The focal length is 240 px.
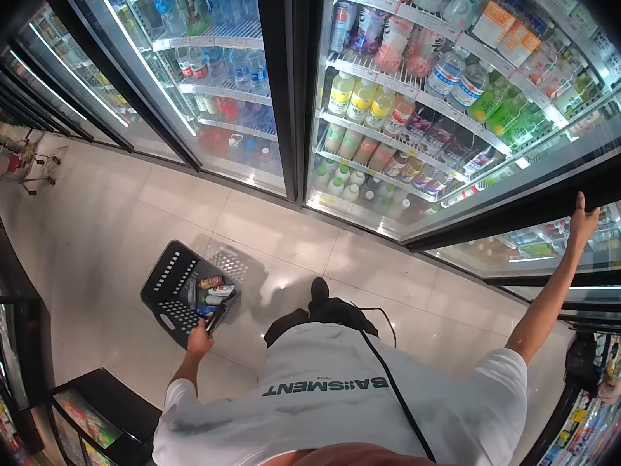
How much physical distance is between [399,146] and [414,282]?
115.8 centimetres

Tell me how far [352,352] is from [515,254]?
4.838 ft

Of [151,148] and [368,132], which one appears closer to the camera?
[368,132]

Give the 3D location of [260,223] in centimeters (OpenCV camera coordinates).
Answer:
(-34.7, -6.3, 162.0)

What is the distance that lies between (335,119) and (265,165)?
1.796ft

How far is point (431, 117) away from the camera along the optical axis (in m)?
0.616

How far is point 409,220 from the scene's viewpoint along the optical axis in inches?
47.21

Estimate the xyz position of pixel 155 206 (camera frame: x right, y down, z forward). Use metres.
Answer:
(-1.290, -0.235, 1.675)

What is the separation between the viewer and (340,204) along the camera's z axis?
53.40 inches

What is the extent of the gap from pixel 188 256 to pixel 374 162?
1154 millimetres

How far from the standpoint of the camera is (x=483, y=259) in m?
1.217

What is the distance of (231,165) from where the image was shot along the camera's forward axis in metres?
1.238

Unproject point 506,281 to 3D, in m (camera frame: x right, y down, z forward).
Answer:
(1.399, 0.331, 1.246)

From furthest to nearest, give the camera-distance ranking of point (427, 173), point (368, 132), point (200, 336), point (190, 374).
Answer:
1. point (427, 173)
2. point (368, 132)
3. point (200, 336)
4. point (190, 374)

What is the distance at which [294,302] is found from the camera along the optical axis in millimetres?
1473

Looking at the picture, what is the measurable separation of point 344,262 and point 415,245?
0.529 metres

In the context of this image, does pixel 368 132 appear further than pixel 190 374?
Yes

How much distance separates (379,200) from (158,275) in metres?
1.270

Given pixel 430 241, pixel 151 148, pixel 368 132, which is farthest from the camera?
pixel 151 148

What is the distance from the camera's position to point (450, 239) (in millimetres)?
903

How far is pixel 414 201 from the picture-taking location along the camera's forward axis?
1.155 metres

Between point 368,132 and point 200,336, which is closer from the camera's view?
point 200,336

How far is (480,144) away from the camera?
1.963 feet
